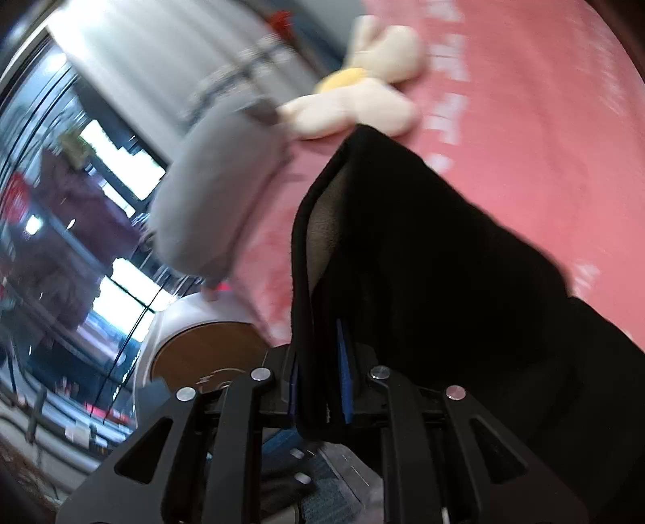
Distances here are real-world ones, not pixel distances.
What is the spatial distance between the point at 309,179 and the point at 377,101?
24.8 centimetres

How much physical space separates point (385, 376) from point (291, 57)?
0.987m

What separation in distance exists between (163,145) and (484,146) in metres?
0.994

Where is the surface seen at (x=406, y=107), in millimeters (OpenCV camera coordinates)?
(198, -356, 468)

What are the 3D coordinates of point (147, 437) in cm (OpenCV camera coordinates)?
(-5.0, 5.0, 4.4)

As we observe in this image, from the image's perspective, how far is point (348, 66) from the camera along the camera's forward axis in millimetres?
523

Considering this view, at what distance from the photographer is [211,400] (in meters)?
0.070

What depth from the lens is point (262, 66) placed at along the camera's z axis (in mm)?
663

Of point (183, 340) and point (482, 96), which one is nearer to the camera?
point (482, 96)

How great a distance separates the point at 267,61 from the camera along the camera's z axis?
65.7 cm

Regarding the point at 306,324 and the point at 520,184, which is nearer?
the point at 306,324

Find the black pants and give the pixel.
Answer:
(423,250)

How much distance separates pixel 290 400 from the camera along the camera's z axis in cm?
7.1

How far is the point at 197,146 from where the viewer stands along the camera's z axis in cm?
36.2

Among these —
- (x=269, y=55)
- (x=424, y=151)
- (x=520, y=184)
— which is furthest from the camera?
(x=269, y=55)

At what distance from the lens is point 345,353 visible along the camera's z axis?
91mm

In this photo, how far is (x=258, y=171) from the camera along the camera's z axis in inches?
17.42

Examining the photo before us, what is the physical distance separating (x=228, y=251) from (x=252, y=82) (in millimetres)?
652
